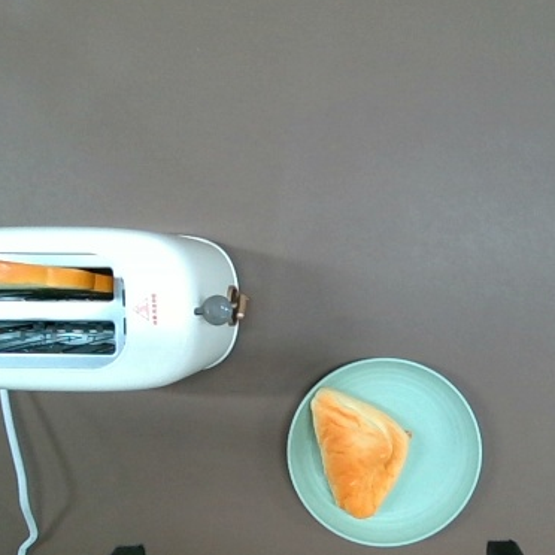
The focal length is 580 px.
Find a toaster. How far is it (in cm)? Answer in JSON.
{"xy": [173, 361], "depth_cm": 45.1}
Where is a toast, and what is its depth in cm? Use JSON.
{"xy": [8, 275], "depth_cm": 38.0}
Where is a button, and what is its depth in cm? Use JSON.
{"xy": [218, 311], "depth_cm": 46.0}
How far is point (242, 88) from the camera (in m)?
0.578
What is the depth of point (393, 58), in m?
0.571
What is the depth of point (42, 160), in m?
0.590
